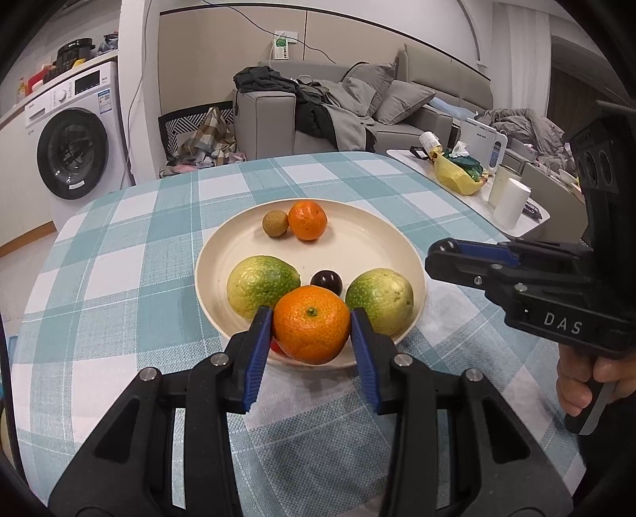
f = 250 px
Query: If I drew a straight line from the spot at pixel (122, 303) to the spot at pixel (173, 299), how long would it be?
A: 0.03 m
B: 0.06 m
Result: B
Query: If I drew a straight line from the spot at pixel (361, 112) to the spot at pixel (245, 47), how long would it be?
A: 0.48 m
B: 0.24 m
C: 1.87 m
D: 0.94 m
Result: D
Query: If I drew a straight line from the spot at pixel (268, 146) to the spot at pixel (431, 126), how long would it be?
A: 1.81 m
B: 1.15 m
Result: B
